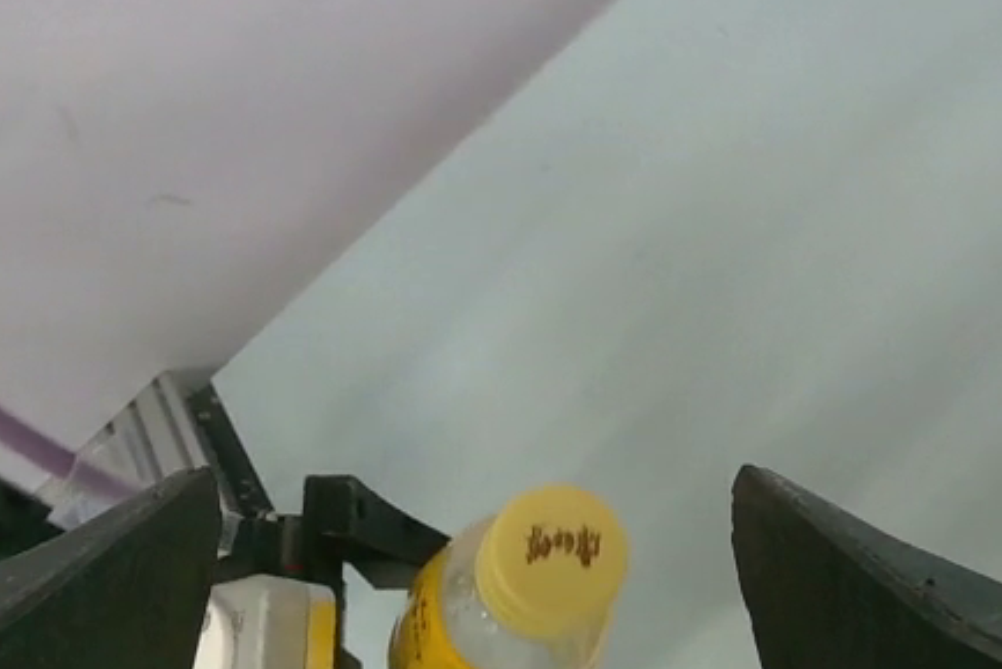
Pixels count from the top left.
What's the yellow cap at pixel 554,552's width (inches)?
1.3 inches
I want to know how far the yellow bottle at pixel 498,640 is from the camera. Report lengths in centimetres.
It's roughly 22.7 centimetres from the lens.
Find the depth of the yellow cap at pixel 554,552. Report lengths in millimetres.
203 millimetres, roughly.
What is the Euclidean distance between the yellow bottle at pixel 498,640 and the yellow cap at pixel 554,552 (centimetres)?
About 3.7 centimetres, straight-line.
